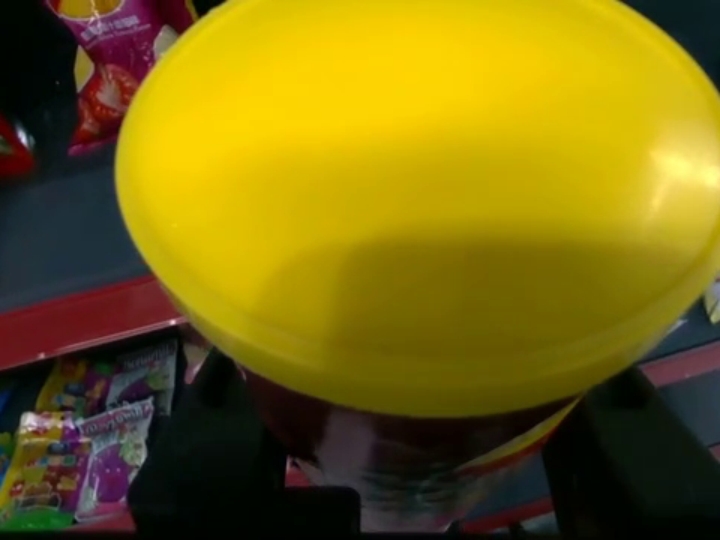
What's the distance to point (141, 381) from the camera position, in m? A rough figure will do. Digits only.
0.76
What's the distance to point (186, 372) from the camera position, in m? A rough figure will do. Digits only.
0.76
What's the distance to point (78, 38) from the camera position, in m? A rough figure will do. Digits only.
0.41
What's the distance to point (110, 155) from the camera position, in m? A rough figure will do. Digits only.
0.45
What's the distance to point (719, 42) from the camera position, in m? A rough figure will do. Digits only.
0.42
